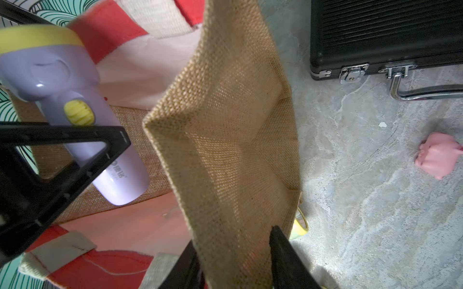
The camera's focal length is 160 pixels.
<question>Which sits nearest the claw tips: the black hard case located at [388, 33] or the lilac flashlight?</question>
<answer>The lilac flashlight.</answer>
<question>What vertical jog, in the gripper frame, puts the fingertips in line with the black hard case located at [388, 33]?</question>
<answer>Up by 11.0 cm.</answer>
